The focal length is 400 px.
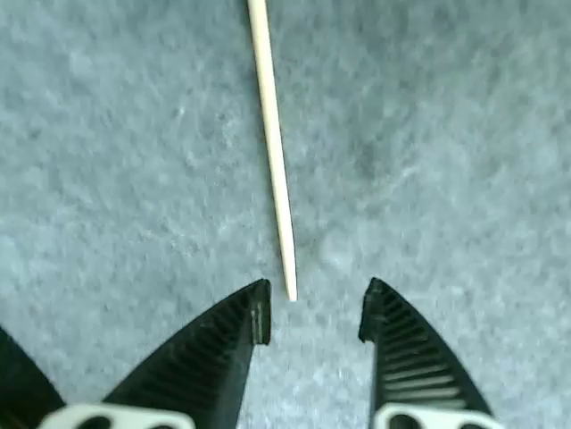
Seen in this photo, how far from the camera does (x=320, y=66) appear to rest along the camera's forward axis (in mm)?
144

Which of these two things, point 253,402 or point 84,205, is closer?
point 84,205

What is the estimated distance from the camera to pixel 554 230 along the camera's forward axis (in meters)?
0.17

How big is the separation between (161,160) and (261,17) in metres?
0.07

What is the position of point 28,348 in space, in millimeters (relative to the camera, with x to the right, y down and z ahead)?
(-135, 67, 203)

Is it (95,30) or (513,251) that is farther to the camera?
(513,251)

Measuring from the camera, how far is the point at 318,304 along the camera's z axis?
0.19 meters

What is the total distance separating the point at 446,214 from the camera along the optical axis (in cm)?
16.7

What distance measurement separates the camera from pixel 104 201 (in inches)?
6.66

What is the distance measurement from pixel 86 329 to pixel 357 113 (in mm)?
163

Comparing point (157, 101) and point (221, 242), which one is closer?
point (157, 101)

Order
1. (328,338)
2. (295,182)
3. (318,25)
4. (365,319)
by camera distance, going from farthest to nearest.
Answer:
(328,338) → (295,182) → (318,25) → (365,319)

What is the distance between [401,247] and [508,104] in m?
0.07

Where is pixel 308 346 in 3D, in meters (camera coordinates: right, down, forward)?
(0.006, 0.064, 0.197)

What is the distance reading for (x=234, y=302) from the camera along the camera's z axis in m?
0.11

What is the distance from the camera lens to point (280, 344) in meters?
0.20

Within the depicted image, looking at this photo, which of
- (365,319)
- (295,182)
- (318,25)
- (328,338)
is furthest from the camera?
(328,338)

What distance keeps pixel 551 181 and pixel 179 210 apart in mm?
151

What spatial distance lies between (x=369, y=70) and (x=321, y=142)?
3.1 centimetres

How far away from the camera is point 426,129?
152 mm

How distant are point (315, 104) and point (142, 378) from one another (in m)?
0.11

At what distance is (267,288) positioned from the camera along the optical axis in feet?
0.39

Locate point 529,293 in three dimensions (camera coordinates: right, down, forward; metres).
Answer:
(0.105, 0.035, 0.181)
